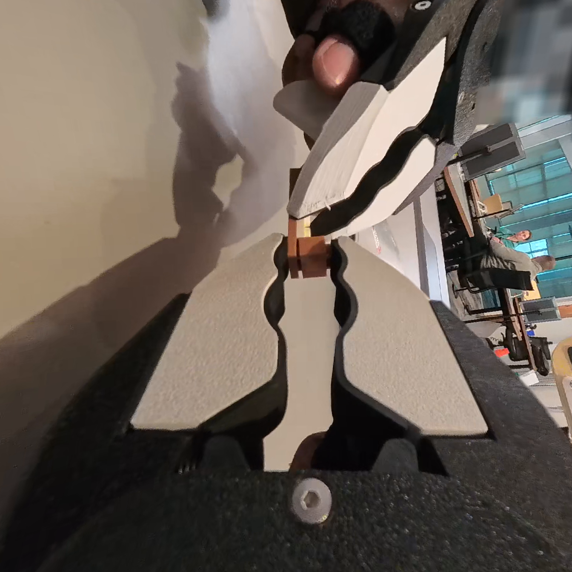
Tell me how far it is between the brown end brick near (311, 261) and the point at (237, 280). Reply in plain English. From the brown end brick near (311, 261) to the point at (237, 280) it is 0.035 m.
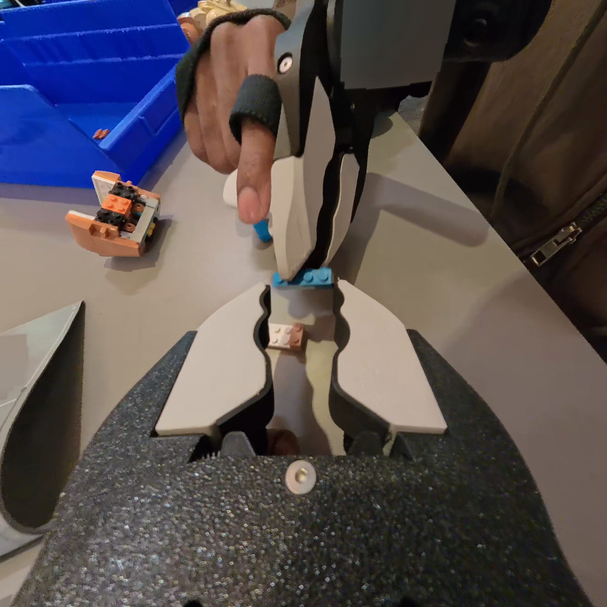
Tell me how far it is between the grey counter near (410, 295) and the blue Lego plate near (312, 278). Reply in plain English. From the grey counter near (410, 295) to the blue Lego plate near (312, 278) it is 0.091 m.
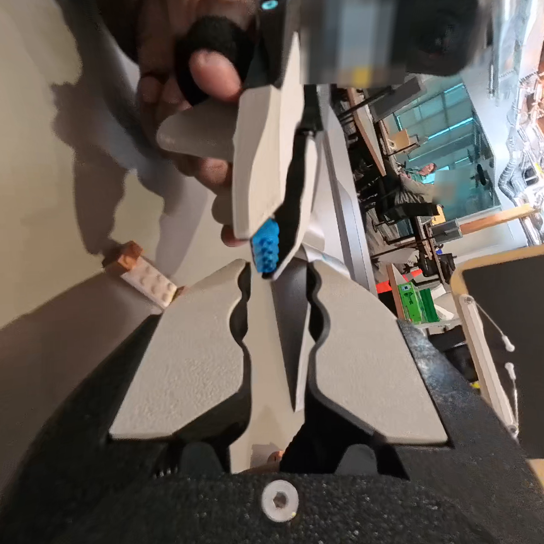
Tell me how far it is between the point at (104, 217) and the point at (522, 289). Reply in plain English. From the point at (104, 217) to the point at (522, 289) it is 0.582 m.
